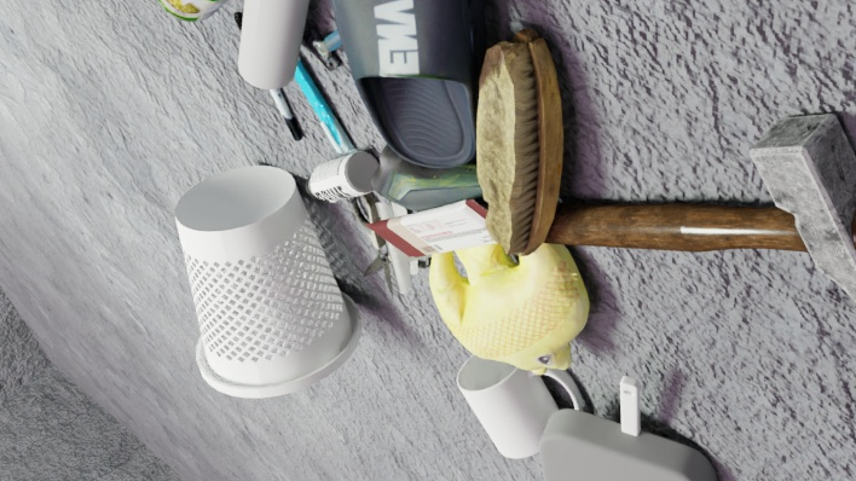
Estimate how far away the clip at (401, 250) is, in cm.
106.4
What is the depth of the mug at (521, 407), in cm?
108.6
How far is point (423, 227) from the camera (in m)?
0.935
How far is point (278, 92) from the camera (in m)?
1.079
